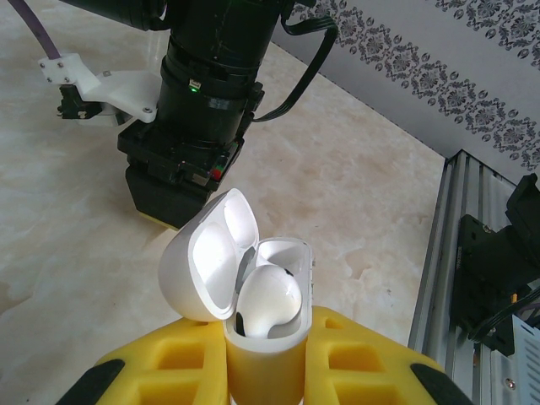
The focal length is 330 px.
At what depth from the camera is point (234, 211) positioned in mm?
109

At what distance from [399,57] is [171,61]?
0.548 m

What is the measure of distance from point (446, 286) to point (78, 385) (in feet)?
1.330

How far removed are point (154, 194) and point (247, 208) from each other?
0.459ft

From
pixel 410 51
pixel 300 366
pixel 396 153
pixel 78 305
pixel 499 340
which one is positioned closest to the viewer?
pixel 300 366

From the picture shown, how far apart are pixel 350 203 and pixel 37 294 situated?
0.324m

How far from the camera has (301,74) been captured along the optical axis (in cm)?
58.5

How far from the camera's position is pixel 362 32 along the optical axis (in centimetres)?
61.4

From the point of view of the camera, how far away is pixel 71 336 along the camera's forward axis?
0.700ft

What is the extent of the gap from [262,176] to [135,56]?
0.243 meters

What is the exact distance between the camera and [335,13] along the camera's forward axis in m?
0.619

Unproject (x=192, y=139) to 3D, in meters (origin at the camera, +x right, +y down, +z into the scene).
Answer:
(-0.046, -0.042, 0.215)

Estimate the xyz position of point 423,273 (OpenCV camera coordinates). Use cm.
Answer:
(18.3, 7.9, 37.8)

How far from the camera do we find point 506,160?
0.611 metres

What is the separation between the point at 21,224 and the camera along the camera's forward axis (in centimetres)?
24.6

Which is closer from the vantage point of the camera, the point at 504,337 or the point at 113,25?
the point at 504,337

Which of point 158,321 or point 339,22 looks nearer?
point 158,321

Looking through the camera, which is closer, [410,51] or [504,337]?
[504,337]

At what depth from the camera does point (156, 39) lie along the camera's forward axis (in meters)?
0.481

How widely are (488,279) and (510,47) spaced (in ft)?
1.278

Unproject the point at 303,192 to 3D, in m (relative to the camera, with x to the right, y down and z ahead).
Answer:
(0.045, -0.014, 0.388)

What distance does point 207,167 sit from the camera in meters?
0.207

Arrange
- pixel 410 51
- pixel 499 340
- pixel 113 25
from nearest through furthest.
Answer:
pixel 499 340, pixel 113 25, pixel 410 51
